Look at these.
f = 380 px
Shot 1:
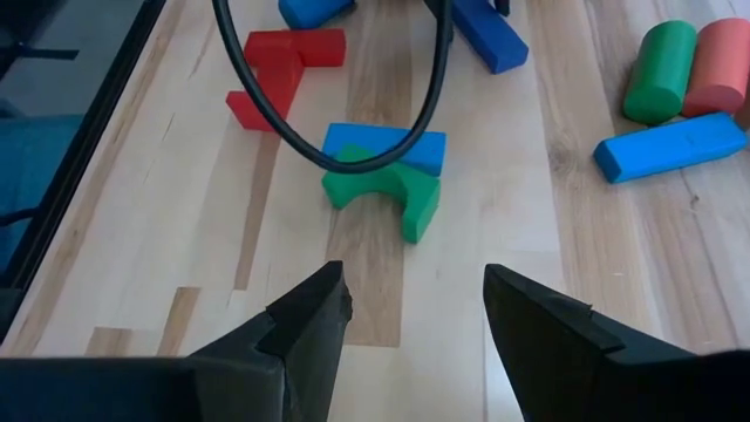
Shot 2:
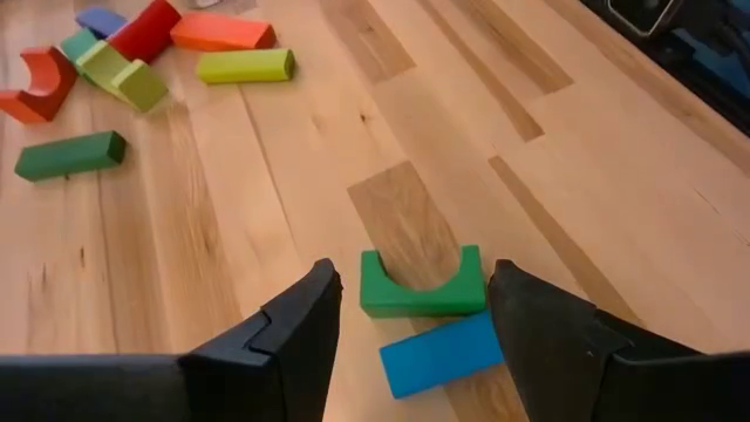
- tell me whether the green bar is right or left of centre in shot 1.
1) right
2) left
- 1
